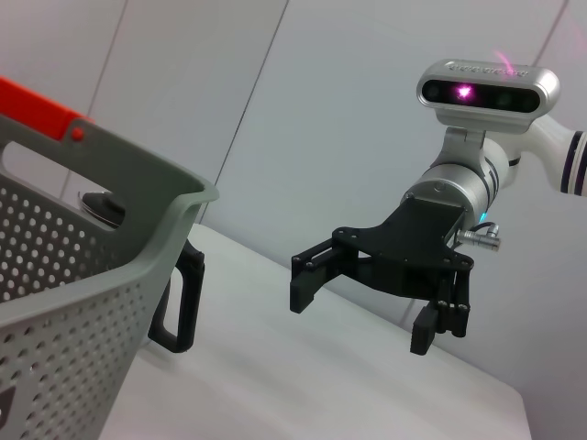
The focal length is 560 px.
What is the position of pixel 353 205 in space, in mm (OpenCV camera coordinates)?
(106, -29, 894)

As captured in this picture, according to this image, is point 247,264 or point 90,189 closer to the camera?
point 90,189

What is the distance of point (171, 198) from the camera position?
0.366 metres

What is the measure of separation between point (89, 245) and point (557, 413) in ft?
2.415

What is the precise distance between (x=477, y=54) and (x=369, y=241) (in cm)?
55.6

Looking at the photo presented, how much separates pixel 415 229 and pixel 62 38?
367 millimetres

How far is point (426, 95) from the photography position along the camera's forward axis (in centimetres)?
41.8

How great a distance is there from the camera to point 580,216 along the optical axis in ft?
2.601

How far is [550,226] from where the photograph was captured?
80.6 centimetres

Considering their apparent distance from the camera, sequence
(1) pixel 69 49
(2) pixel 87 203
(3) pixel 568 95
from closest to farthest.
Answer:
1. (2) pixel 87 203
2. (1) pixel 69 49
3. (3) pixel 568 95

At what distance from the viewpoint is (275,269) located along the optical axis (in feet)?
2.945

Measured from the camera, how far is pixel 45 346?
23.5 centimetres

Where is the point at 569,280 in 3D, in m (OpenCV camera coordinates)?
(0.401, 0.081, 0.805)

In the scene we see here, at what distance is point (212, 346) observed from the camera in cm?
57.6

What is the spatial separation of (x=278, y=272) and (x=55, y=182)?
0.393m

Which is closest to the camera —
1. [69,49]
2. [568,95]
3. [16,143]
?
[16,143]

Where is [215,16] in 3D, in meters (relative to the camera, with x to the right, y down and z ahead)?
(-0.114, -0.331, 0.898)

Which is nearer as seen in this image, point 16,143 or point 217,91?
point 16,143

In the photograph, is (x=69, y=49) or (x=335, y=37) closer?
(x=69, y=49)

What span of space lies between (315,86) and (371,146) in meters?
0.132

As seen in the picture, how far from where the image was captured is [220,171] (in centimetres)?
96.0

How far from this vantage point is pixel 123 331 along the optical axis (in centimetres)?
30.9

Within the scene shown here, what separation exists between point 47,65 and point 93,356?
33.6 cm
